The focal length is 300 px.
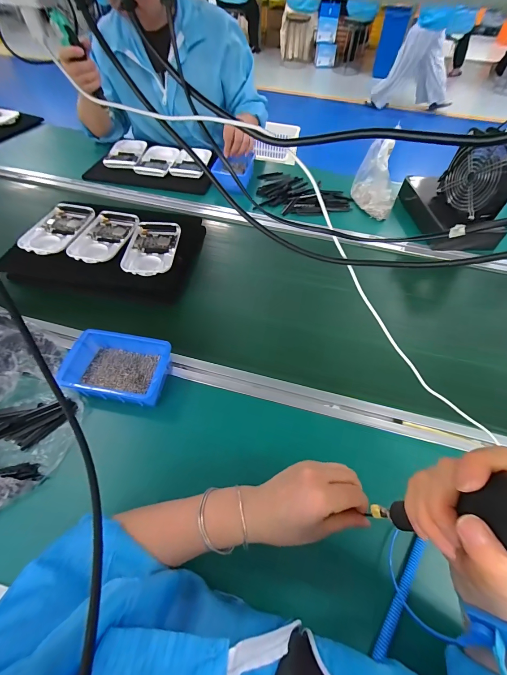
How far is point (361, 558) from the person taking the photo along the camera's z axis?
361mm

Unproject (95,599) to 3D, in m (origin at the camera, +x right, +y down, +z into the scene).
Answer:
(-0.090, 0.150, 0.172)

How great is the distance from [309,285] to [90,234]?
19.41 inches

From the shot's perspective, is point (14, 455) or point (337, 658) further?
point (14, 455)

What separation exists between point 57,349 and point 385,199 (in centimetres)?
79.3

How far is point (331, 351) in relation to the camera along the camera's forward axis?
0.733 m

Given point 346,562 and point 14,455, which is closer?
point 346,562

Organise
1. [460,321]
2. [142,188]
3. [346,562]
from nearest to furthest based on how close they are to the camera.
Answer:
[346,562] < [460,321] < [142,188]

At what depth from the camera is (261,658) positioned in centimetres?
19.7

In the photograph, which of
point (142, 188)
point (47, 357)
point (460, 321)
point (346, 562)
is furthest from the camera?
point (142, 188)

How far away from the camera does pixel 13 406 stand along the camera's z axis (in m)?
0.454

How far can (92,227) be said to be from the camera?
2.117 feet

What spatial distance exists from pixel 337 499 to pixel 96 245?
0.614m

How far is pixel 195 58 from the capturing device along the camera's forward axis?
81.8cm

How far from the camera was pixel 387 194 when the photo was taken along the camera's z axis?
0.729 metres

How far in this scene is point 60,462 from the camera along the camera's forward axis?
1.363 ft

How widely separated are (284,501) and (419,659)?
0.218 m

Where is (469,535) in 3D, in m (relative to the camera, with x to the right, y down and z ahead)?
(0.124, 0.113, 0.165)

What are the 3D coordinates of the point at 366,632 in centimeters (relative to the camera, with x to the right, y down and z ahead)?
(12.7, 32.8, 32.7)

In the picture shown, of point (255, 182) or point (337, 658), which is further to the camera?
point (255, 182)

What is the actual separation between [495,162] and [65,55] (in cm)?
95.1

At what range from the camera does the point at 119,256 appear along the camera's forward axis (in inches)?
23.09

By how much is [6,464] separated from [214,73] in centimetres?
103.0
